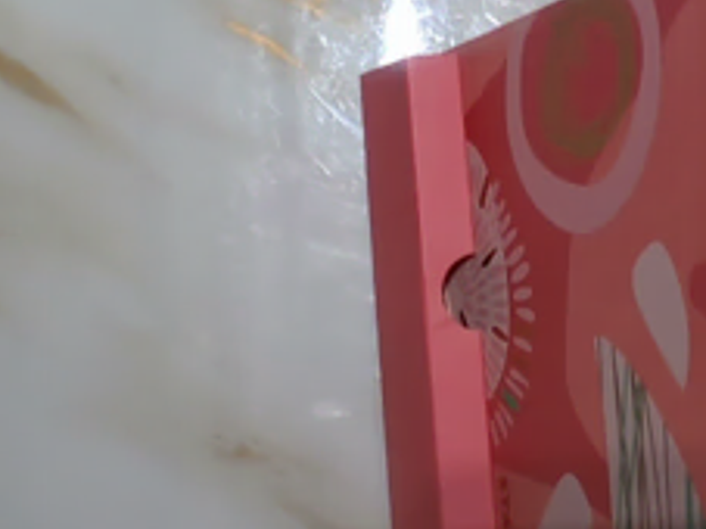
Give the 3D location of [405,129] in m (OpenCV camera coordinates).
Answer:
(0.015, -0.039, 0.403)

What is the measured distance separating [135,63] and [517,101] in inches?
4.97

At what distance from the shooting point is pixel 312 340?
42.8 cm

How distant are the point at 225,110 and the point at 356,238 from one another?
55 millimetres

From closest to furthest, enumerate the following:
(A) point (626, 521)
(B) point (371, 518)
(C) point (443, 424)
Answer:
(A) point (626, 521) < (C) point (443, 424) < (B) point (371, 518)

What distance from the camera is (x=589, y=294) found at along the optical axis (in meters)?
0.342

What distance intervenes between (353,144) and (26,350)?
11.7cm

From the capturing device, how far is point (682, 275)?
12.00 inches

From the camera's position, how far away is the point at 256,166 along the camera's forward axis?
0.430 meters

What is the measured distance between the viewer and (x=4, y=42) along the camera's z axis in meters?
0.434

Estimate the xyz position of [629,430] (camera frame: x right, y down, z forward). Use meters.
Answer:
(0.066, 0.039, 0.329)

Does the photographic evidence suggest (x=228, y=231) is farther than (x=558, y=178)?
Yes

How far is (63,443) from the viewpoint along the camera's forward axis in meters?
0.432

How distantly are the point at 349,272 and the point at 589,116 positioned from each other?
0.114m

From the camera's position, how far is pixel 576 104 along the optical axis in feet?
1.123

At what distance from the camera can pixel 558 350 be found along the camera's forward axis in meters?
0.357

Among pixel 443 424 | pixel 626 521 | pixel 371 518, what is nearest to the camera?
pixel 626 521

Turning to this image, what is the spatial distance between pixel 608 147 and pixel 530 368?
0.230ft

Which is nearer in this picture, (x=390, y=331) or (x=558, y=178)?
(x=558, y=178)

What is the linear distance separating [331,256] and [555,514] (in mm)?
111

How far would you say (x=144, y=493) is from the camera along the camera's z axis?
16.97 inches

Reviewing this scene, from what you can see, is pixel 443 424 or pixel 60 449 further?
pixel 60 449

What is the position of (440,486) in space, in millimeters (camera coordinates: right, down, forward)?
(25, 64, 399)
